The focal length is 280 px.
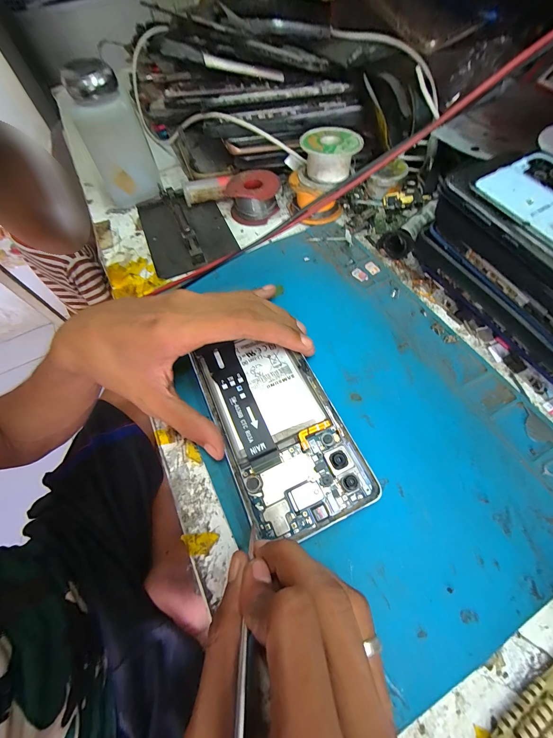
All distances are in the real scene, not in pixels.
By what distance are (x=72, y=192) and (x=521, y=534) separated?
1.22 meters

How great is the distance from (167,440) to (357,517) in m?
0.12

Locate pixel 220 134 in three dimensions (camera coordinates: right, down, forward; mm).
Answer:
(-56, -234, 284)

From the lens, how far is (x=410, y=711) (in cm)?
12.1

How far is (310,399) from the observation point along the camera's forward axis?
0.18 meters

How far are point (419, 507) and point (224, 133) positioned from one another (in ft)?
1.18

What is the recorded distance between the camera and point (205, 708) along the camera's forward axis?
99 mm

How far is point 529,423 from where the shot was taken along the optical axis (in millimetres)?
176

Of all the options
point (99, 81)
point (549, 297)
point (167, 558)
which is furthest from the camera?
point (167, 558)

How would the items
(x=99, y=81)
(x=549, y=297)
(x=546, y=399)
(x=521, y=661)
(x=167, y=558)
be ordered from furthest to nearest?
(x=167, y=558) → (x=99, y=81) → (x=546, y=399) → (x=549, y=297) → (x=521, y=661)

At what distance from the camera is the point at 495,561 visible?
0.14 meters

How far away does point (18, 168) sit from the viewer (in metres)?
0.81

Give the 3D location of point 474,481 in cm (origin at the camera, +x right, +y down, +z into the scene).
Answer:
(11.2, 6.4, 16.1)

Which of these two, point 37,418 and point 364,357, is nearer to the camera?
point 364,357

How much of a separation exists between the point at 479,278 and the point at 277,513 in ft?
0.65

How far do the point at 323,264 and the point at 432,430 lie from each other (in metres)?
0.16

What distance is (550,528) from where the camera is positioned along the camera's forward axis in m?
0.15

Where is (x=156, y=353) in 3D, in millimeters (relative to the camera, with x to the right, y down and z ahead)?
(-67, -9, 158)

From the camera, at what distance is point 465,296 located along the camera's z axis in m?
0.22

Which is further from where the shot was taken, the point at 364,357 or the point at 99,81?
the point at 99,81

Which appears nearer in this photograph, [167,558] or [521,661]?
[521,661]

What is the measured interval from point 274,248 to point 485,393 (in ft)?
0.67

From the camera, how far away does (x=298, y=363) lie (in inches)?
7.74
